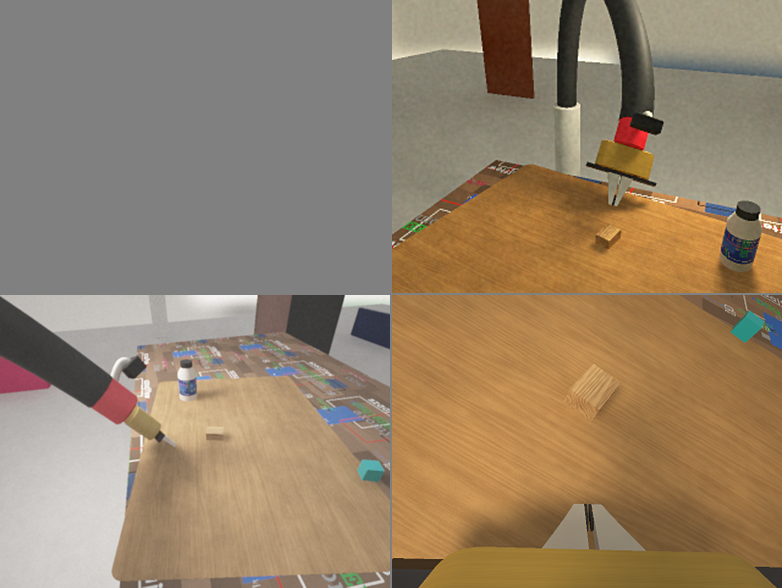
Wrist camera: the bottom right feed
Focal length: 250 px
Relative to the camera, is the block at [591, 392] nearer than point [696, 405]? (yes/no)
yes
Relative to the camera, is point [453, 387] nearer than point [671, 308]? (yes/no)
yes
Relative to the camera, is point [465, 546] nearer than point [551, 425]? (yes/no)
yes
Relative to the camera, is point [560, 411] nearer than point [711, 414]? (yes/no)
yes
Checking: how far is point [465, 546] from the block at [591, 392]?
118 mm
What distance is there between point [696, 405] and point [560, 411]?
134 mm
